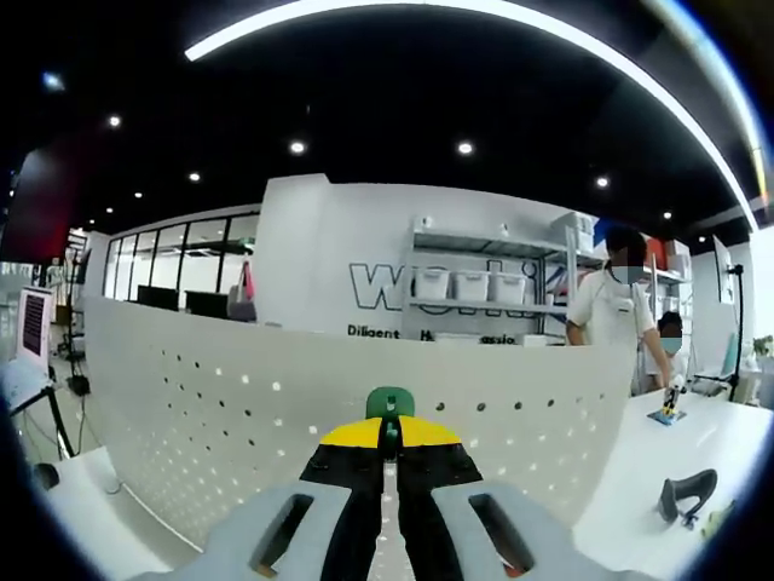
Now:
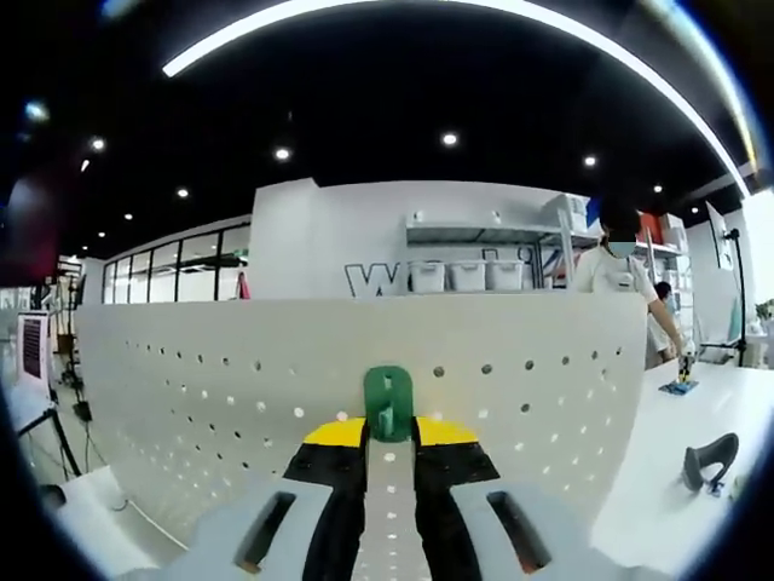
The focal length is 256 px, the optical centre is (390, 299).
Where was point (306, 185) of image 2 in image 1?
[318, 181]
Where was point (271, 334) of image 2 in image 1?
[291, 359]
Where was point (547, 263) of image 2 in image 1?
[550, 279]
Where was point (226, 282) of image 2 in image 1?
[230, 268]
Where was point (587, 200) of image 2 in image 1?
[595, 220]
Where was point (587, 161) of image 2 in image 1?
[599, 182]
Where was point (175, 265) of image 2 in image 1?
[181, 247]
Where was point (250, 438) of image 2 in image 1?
[262, 446]
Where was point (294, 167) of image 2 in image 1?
[307, 161]
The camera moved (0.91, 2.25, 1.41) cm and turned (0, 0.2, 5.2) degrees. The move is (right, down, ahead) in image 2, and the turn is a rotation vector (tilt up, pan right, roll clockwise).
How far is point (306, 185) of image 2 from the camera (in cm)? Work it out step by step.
In image 1: (318, 181)
Lens distortion: too large to triangulate
Estimated depth ≈ 246.8 cm
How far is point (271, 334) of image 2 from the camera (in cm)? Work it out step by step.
In image 1: (291, 359)
Lens distortion: too large to triangulate
Estimated depth ≈ 13.4 cm
